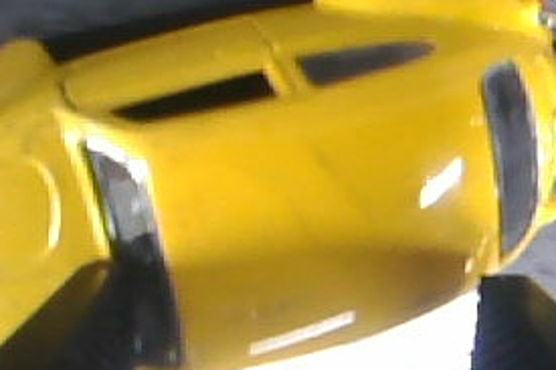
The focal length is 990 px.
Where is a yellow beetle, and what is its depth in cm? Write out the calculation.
Location: (314, 168)
Edges: (166, 32), (229, 368)
Span in the image = √((229 − 166)² + (368 − 32)²) = 342 px
Physical span ≈ 4.0 cm
Distance from the camera = focal length × physical span / span in the image = 990 × 4.0 / 342 = 11.6 cm
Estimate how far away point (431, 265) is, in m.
0.120
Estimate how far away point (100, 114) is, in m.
0.111
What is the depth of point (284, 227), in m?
0.114
